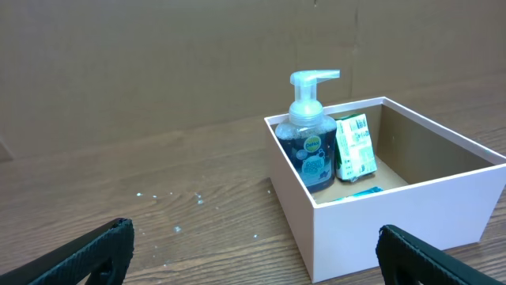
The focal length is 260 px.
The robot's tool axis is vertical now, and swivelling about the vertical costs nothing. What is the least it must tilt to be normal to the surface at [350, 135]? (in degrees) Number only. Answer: 66
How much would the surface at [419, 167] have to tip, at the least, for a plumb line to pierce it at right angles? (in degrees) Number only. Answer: 89
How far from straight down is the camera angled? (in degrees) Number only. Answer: 61
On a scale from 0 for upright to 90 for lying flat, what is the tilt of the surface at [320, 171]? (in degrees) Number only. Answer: 0
